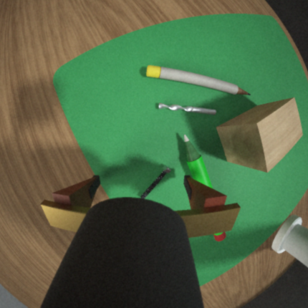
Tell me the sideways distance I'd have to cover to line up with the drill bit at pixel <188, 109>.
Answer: About 4.5 centimeters right.
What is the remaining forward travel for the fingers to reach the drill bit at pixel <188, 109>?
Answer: The drill bit at pixel <188, 109> is 2.4 centimeters ahead.
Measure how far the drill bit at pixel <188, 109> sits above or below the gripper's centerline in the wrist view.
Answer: I'd say 6.2 centimeters up.
